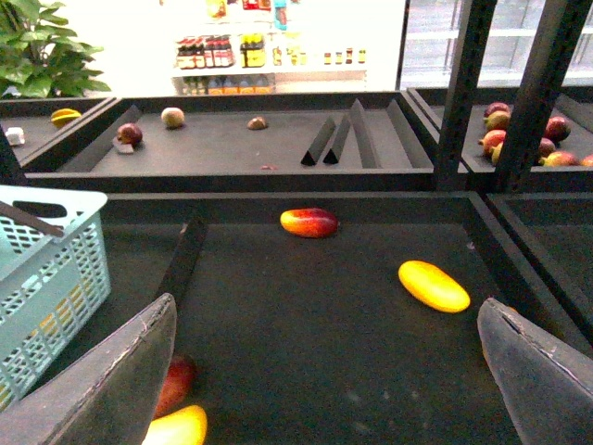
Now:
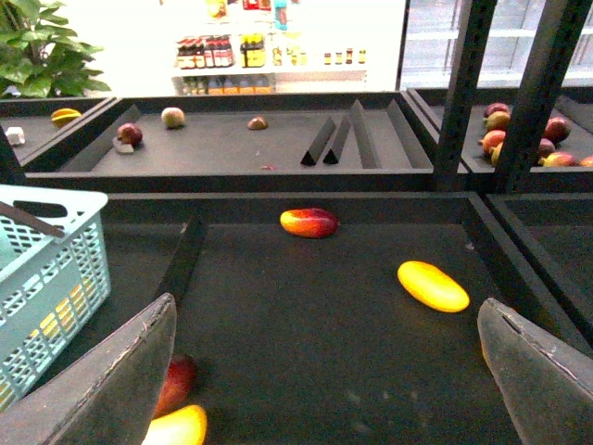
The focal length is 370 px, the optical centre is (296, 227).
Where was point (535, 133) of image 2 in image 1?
[535, 133]
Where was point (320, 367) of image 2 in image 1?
[320, 367]
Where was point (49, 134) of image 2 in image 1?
[49, 135]
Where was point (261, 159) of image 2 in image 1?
[261, 159]
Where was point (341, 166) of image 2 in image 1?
[341, 166]
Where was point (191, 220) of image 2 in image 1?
[191, 220]
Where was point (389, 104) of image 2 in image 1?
[389, 103]
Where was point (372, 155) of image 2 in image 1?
[373, 155]
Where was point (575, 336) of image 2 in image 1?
[576, 336]
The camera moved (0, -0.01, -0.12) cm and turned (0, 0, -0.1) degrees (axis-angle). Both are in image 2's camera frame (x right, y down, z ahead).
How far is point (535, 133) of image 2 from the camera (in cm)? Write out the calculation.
In image 1: (535, 133)
Lens distortion: small
Corrected for the turn = (535, 133) rotated by (0, 0, 0.1) degrees = (535, 133)
Parallax in x = 535 − 535 = 0 px, too small to triangulate
Estimated depth ≈ 74.7 cm
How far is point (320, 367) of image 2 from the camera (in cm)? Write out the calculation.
In image 1: (320, 367)
Lens distortion: small
Corrected for the turn = (320, 367) rotated by (0, 0, 0.1) degrees = (320, 367)
Parallax in x = 320 − 320 = 0 px, too small to triangulate
Estimated depth ≈ 54.6 cm
